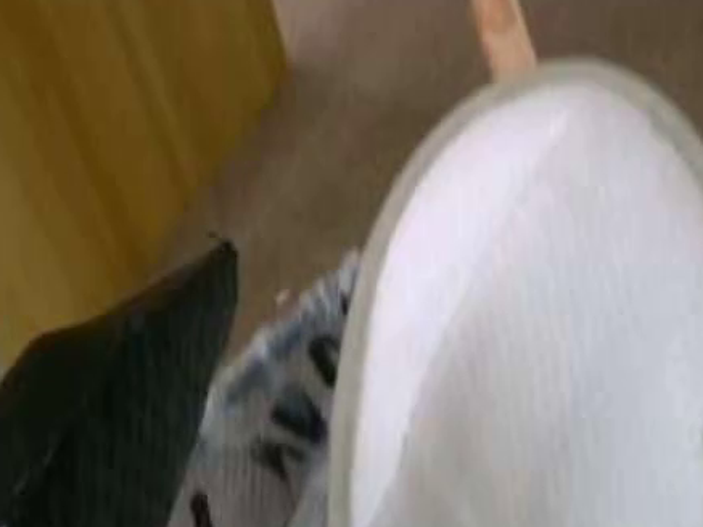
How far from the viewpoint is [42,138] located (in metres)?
0.706

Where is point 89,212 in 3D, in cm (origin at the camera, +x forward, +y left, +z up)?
(75.9, 23.1, 3.4)

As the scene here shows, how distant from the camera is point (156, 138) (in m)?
0.815

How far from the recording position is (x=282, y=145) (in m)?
0.777

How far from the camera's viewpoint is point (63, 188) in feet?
2.393

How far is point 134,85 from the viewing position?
781mm

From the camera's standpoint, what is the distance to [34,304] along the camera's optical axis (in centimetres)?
72.3

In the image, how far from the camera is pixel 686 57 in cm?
69.3

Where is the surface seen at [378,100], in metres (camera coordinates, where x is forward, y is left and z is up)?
(0.780, -0.029, 0.120)

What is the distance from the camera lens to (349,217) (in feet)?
2.301

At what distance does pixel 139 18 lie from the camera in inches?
30.37

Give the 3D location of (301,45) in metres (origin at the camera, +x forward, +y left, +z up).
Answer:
(0.862, 0.050, 0.174)
